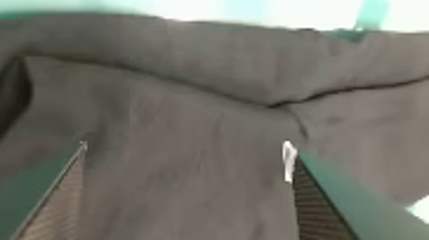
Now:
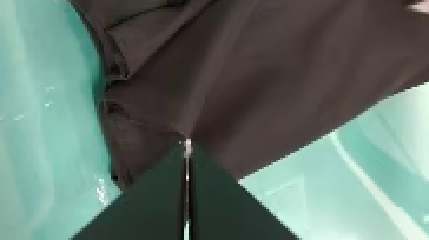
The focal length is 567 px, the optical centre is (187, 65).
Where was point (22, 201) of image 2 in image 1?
out of view
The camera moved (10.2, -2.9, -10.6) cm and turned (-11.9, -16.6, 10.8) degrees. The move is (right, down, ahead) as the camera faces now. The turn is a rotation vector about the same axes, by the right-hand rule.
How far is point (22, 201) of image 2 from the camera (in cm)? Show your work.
In image 1: out of view, so can't triangulate
Depth ~ 38.6 cm
